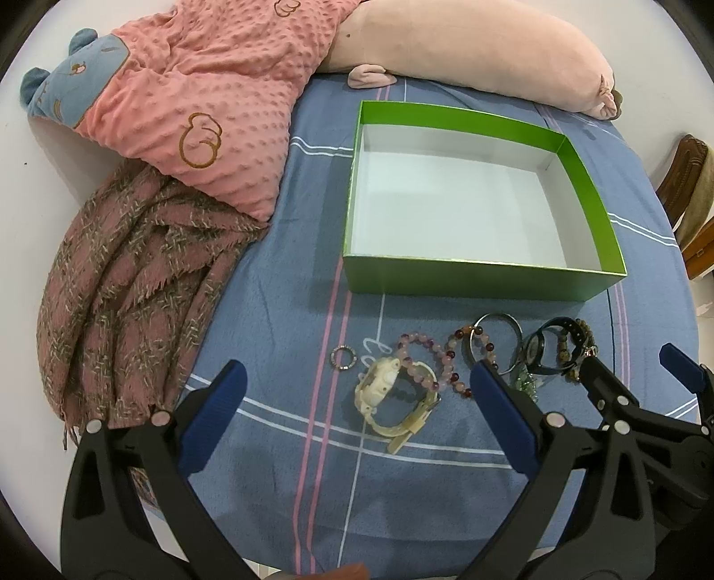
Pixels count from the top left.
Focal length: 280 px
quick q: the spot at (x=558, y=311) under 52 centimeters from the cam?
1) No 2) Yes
2
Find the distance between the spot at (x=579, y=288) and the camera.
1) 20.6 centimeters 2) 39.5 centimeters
1
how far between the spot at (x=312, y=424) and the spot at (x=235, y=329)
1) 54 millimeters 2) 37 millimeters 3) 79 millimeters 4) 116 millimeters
4
